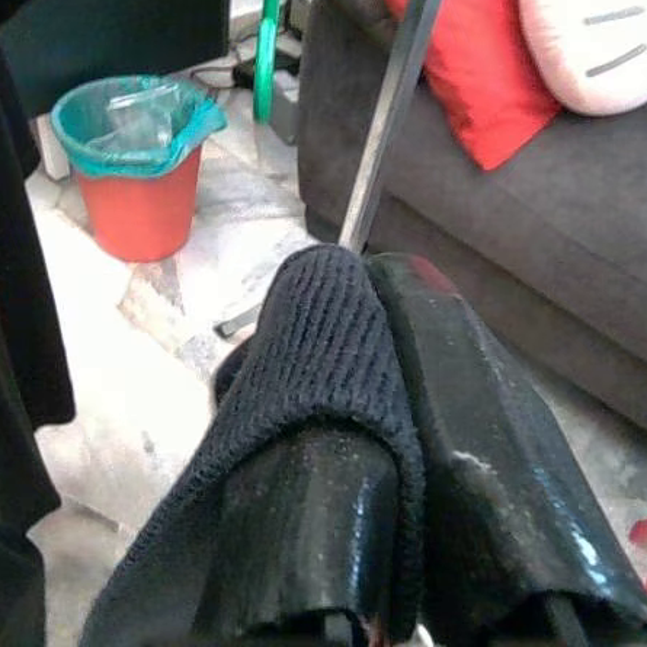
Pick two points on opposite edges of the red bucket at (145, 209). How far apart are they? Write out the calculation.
True size ≈ 18.7 cm
Edges: (90, 220), (194, 200)
Size in pixels = sqrt((194 - 90)^2 + (220 - 200)^2) = 106 px
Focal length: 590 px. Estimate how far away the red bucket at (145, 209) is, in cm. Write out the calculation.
Distance from the camera = focal length * true size / size in pixels = 590 * 18.7 / 106 = 104.1 cm
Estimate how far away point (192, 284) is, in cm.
103.8
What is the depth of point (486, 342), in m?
0.071
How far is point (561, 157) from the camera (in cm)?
71.7
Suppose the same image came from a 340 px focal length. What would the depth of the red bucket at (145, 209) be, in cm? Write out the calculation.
Distance from the camera = focal length * true size / size in pixels = 340 * 18.7 / 106 = 60.0 cm
